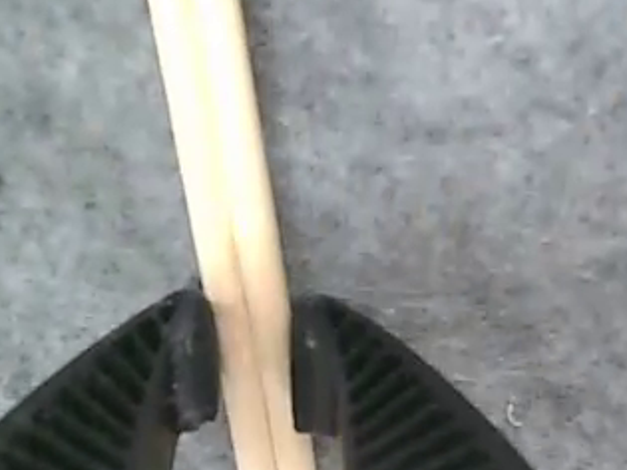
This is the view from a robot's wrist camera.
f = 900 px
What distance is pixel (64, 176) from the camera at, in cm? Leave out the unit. 11.1
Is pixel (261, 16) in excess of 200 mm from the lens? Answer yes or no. No
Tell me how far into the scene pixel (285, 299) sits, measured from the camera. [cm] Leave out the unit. 11.7
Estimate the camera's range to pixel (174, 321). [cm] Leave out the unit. 11.2
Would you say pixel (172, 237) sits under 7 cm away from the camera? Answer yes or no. No
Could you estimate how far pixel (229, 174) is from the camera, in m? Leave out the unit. 0.109
